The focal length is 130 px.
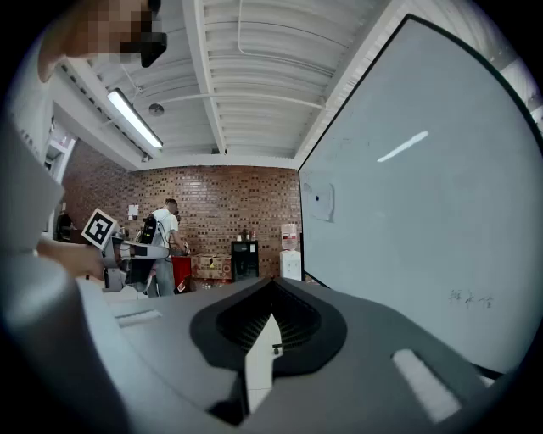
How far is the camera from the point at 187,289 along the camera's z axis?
128.6cm

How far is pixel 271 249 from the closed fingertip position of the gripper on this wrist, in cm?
208.8

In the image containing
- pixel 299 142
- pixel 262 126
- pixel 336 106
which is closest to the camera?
pixel 336 106

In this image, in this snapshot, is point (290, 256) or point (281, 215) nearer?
point (290, 256)

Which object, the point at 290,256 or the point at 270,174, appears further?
the point at 270,174

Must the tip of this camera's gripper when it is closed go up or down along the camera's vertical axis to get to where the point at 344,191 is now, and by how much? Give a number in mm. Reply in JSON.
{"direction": "up", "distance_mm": 157}

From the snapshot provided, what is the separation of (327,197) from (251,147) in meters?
2.23

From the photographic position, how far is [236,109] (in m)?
1.46

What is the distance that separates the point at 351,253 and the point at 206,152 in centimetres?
289.8

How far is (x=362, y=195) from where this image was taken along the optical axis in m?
0.40

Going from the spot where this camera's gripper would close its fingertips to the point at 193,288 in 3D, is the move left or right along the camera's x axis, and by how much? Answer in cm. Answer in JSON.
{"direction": "left", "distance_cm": 98.7}

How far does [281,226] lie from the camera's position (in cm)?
222.1

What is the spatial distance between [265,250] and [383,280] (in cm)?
191.0

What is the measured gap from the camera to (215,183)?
7.015 ft

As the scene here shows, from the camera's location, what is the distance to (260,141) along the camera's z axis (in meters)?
2.18

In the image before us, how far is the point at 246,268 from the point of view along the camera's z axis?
5.282 feet

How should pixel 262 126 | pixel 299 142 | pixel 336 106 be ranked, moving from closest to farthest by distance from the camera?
pixel 336 106, pixel 262 126, pixel 299 142

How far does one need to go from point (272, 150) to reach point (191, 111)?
63.17 inches

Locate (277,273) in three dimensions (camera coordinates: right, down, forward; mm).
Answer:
(72, 991, 2070)

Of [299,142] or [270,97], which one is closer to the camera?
[270,97]

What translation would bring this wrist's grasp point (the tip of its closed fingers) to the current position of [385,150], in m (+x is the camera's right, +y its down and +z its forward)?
(0.345, -0.248, 0.180)

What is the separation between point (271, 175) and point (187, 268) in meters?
2.02

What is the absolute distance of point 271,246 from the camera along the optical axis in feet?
7.01

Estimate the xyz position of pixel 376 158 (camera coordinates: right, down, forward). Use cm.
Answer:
(33.2, -18.4, 32.7)

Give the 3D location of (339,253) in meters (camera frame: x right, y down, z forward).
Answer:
(0.301, 0.174, 0.526)

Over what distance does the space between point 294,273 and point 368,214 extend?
1625 mm

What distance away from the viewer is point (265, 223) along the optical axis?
85.88 inches
